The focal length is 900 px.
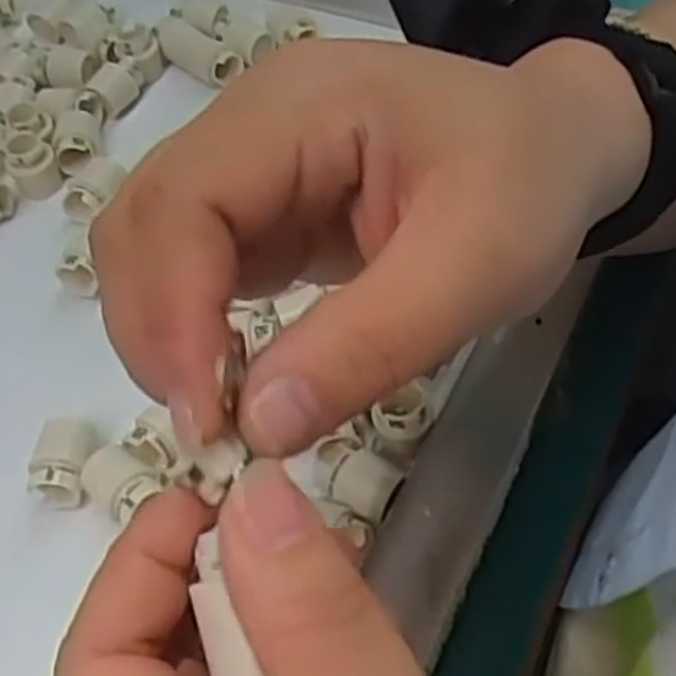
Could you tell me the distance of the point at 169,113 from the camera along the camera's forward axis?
44.4 cm

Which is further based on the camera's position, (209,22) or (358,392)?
(209,22)

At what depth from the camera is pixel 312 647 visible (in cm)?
14.2

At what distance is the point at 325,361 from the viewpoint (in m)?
0.157

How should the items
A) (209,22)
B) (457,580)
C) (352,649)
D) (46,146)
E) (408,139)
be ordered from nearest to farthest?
1. (352,649)
2. (408,139)
3. (457,580)
4. (46,146)
5. (209,22)

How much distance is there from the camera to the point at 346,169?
163 millimetres

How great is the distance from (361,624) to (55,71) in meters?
0.386

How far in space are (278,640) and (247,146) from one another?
3.16 inches

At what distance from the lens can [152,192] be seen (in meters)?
0.152

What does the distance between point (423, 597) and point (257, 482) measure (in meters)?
0.141

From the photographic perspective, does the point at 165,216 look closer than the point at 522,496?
Yes

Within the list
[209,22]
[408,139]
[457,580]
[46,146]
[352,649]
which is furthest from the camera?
[209,22]

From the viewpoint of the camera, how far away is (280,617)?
0.144 metres

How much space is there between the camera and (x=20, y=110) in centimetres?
41.6

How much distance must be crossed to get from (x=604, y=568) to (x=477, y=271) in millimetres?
160

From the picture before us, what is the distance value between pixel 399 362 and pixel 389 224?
0.030m

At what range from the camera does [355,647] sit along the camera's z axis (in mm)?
143

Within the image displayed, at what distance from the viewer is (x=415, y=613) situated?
275mm

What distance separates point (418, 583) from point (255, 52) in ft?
0.922

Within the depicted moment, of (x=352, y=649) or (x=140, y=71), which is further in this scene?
(x=140, y=71)

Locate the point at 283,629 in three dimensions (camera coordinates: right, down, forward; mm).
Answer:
(-9, 46, 144)

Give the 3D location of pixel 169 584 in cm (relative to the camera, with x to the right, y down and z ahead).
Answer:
(-2.9, 4.3, 16.1)

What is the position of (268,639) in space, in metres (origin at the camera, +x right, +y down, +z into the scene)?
(-0.011, 0.047, 0.145)
